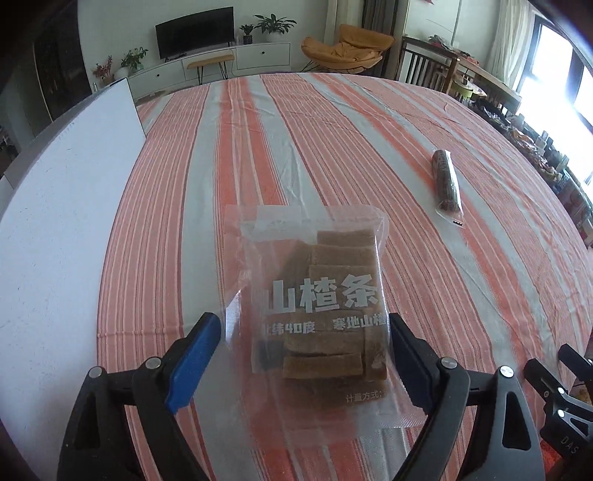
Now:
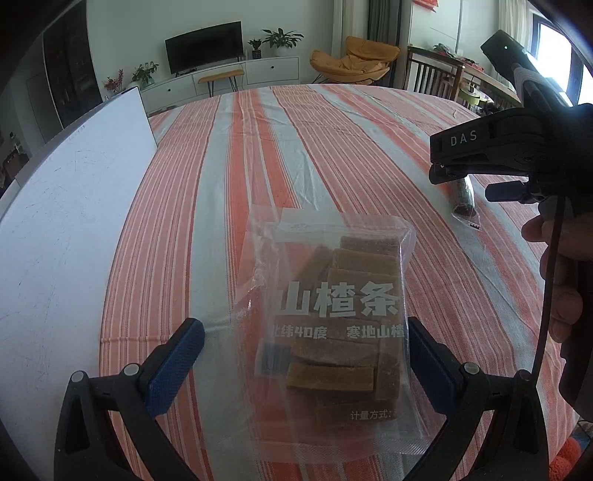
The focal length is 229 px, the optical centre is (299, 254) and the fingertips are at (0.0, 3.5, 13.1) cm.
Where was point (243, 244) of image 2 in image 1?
[231, 240]
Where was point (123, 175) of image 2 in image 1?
[112, 169]
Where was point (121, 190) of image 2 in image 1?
[110, 184]
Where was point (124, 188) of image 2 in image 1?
[114, 182]
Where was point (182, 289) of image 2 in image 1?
[174, 284]
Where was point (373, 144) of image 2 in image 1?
[361, 137]
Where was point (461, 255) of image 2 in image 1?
[443, 250]
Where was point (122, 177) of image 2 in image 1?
[112, 172]
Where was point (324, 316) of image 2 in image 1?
[310, 311]
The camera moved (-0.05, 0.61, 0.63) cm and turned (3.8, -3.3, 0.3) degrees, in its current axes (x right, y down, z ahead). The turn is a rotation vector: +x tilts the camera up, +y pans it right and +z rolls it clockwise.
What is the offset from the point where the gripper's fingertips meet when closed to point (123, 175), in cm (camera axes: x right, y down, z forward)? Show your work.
In image 1: (112, 169)
Lens distortion: too large to triangulate
Depth ≈ 15.9 cm
Right of the camera ≈ -16.8 cm
Down from the camera ≈ -7.6 cm
Offset = (right, down, depth) - fingertips = (-16.8, -7.6, 15.9) - (0.0, 3.5, 13.1) = (-16.8, -11.1, 2.8) cm
Would closing now pinch that exact spot? no
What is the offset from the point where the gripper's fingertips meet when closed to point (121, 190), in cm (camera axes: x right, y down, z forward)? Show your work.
In image 1: (110, 184)
Lens distortion: too large to triangulate
Depth ≈ 15.6 cm
Right of the camera ≈ -16.4 cm
Down from the camera ≈ -5.9 cm
Offset = (right, down, depth) - fingertips = (-16.4, -5.9, 15.6) - (0.0, 3.5, 13.1) = (-16.4, -9.4, 2.5) cm
Would closing now pinch that exact spot? no
